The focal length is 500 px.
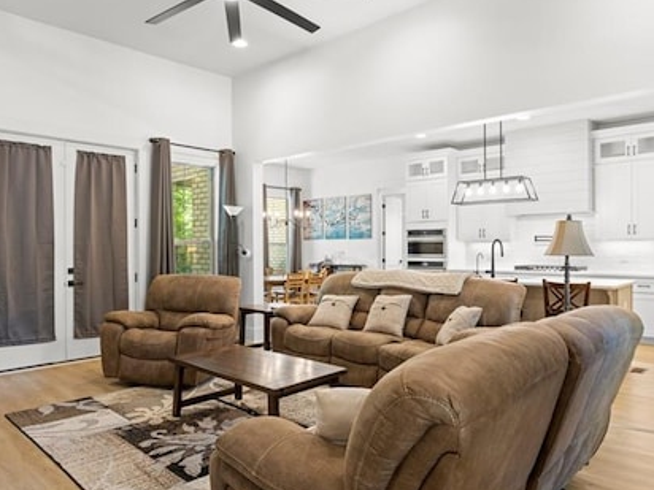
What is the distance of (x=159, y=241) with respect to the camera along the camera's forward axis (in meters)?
6.03

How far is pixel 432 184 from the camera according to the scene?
8207 mm

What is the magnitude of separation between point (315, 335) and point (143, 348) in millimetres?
1531

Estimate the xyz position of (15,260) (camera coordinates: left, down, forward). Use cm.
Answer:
(321, 16, 512)

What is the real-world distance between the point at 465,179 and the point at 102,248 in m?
5.47

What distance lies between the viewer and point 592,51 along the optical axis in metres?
3.89

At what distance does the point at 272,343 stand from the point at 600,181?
5080 millimetres

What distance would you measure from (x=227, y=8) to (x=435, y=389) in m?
3.57

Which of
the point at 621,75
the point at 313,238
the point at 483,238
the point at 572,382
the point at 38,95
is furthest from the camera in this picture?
the point at 313,238

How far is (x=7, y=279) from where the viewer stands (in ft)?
16.5

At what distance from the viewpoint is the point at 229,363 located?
138 inches

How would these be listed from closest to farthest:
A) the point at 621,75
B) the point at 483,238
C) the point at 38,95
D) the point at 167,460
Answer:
the point at 167,460 → the point at 621,75 → the point at 38,95 → the point at 483,238

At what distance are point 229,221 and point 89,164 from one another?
184 cm

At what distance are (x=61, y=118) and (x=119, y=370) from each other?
113 inches

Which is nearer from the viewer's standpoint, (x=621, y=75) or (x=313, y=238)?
(x=621, y=75)

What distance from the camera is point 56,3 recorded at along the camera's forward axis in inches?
193

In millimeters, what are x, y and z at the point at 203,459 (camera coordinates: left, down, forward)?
(738, 1285, 2975)

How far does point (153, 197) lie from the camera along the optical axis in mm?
6108

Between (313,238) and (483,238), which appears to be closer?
(483,238)

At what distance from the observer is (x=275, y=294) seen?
355 inches

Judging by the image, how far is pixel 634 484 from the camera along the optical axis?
2.70 m

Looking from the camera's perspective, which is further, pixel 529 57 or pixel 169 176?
pixel 169 176

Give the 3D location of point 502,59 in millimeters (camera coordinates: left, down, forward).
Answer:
(-1531, -1621, 4406)
